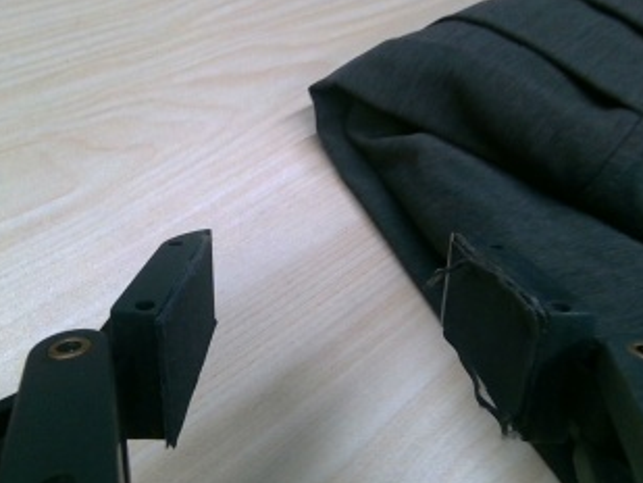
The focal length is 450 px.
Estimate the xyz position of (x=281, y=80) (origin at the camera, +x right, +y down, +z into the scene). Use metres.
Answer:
(-0.018, -0.072, 0.202)

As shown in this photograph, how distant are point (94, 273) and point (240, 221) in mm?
51

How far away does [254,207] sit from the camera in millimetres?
164

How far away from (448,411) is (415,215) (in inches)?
2.58

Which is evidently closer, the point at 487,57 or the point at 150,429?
the point at 150,429

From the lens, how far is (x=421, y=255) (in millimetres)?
163

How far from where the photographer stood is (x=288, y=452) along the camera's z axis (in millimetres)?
125

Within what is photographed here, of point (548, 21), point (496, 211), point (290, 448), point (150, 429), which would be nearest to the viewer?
point (150, 429)

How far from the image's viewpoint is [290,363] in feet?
0.450

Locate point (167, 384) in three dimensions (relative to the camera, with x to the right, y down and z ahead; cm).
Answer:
(-2.5, 2.3, 7.0)

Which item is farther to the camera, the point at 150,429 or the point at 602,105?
the point at 602,105

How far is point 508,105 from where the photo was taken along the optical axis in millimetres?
158

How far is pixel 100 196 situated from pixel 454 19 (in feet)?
0.497

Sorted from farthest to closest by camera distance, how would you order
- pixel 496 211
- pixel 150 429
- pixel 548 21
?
pixel 548 21 > pixel 496 211 > pixel 150 429

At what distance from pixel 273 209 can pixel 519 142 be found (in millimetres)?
88

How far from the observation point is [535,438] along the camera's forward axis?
7.6 centimetres

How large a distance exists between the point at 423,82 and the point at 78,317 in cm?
14.1

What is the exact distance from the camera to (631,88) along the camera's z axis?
16.4 cm

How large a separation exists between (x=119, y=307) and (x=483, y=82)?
0.143 m

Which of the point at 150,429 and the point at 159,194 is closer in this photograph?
the point at 150,429

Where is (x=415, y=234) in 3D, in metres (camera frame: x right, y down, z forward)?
(0.034, -0.003, 0.167)

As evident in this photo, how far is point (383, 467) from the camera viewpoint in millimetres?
128

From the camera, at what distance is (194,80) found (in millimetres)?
192
